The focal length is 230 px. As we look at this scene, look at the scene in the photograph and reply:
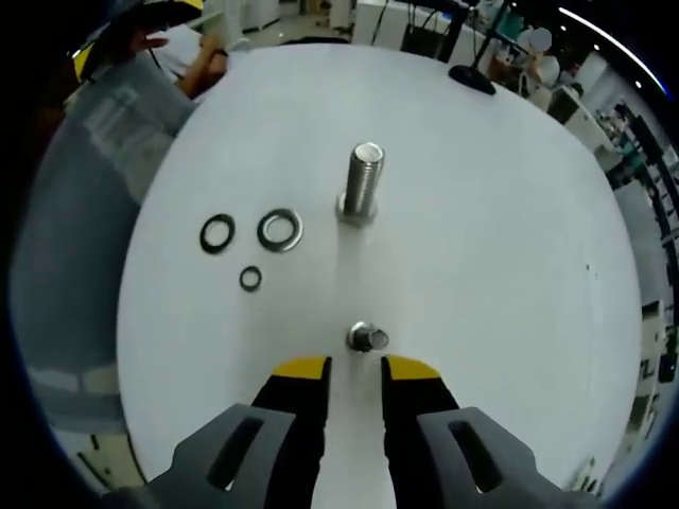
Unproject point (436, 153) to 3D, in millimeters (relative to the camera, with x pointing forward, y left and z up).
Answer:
(207, -95, 112)

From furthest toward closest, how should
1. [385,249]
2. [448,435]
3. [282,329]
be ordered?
[385,249] → [282,329] → [448,435]

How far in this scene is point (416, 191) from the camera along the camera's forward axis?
187 millimetres

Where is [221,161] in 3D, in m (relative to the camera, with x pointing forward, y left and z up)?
(0.185, 0.127, 0.097)

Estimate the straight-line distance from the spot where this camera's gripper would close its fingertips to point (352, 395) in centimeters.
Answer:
3.2

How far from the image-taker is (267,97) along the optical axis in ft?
0.738

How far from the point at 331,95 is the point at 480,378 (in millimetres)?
340

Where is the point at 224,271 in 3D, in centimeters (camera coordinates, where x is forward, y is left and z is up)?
(15.2, 9.3, -1.0)

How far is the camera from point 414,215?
17.9 centimetres

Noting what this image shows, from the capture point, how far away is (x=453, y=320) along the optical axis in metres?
0.154

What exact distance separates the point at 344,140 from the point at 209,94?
0.258 meters

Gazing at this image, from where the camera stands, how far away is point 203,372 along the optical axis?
126 millimetres

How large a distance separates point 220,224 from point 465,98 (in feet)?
1.325

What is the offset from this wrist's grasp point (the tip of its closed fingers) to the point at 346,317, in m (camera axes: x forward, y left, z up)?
(0.024, 0.005, 0.022)

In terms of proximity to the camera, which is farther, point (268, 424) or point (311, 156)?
point (311, 156)

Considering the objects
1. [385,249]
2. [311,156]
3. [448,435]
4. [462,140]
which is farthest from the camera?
[462,140]

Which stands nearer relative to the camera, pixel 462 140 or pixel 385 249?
pixel 385 249

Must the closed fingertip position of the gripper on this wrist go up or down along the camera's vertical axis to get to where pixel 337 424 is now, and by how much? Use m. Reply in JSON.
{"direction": "down", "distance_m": 0.053}

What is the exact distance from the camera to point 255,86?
0.775 ft

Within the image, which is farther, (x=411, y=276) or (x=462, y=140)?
(x=462, y=140)

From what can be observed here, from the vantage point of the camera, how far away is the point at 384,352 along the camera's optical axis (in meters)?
0.144

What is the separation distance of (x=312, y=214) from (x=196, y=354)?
14.3 centimetres

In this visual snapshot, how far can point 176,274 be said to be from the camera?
147mm

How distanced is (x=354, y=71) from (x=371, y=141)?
18.3cm

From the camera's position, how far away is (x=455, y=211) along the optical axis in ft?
0.606

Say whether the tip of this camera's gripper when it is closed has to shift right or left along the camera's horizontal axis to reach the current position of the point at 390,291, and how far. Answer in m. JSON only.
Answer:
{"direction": "right", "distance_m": 0.027}

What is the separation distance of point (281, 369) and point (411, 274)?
0.376ft
